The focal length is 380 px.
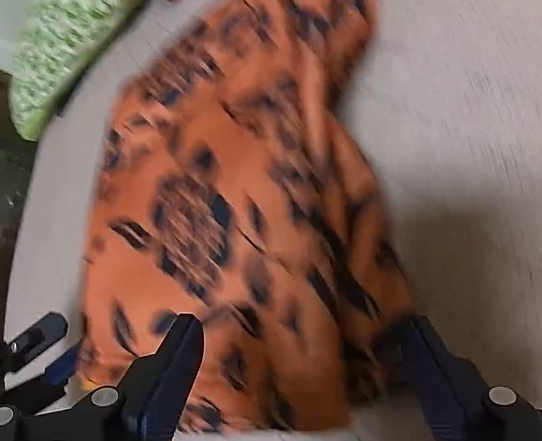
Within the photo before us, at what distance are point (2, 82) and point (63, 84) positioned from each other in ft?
2.358

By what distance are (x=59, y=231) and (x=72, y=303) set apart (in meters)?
0.159

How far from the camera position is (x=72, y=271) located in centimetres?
44.0

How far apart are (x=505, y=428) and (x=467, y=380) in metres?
0.019

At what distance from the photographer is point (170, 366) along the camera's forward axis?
92mm

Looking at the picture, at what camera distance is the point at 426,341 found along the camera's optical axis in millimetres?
96

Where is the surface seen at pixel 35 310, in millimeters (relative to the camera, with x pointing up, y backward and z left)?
(-144, -523, 383)

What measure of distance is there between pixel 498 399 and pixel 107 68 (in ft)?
2.482

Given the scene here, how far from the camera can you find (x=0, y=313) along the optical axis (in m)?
0.986

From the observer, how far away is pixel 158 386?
0.084 meters

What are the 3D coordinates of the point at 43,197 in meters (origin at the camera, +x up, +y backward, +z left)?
(0.044, -0.662, 0.449)

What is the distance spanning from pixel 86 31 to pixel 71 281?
1.643ft

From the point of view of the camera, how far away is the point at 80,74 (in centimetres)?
74.0

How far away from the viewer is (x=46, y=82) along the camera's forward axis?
0.729 meters

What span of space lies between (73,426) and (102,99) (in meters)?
0.621

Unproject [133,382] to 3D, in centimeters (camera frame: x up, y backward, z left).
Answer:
(-4.0, -8.5, 3.4)

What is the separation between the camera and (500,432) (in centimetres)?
6.2

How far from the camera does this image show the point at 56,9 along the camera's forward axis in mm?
607
